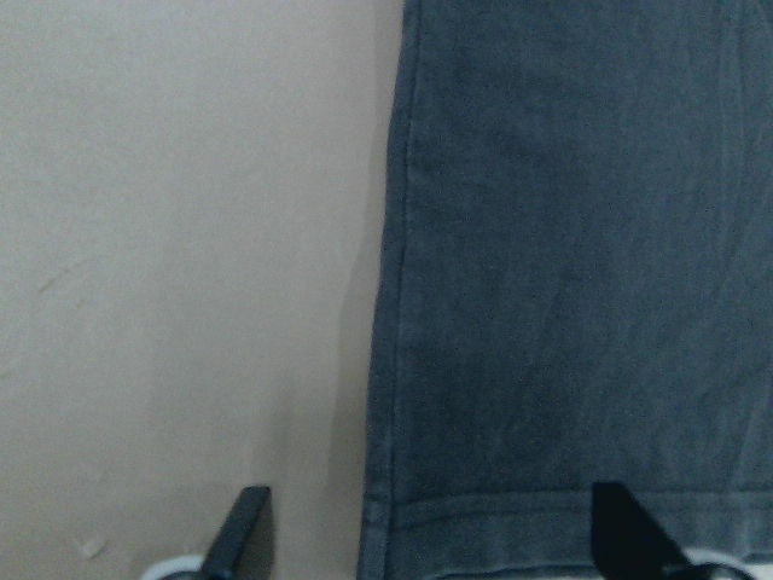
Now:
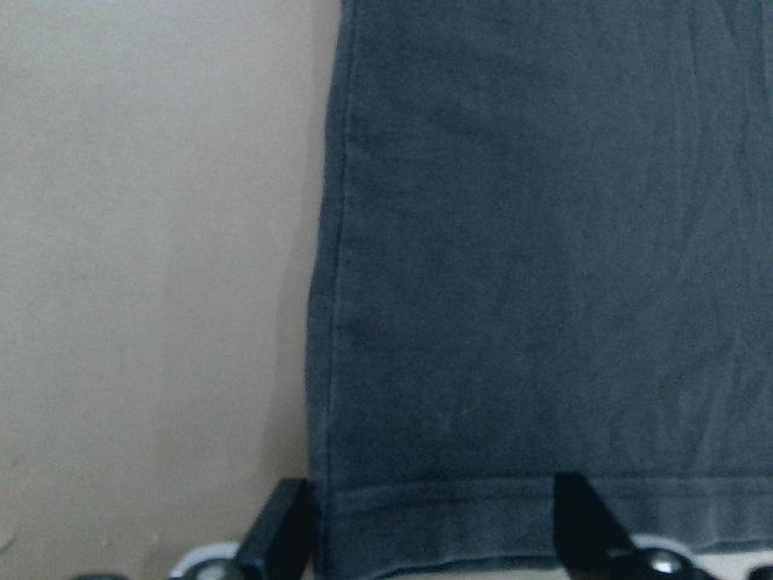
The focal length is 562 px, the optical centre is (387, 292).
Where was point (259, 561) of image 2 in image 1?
on the gripper
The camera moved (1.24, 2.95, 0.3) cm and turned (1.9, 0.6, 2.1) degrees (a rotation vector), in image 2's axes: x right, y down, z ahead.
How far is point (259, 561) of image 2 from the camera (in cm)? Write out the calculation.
In image 1: it moves with the camera, so can't triangulate
Depth by eye ≈ 10.3 cm
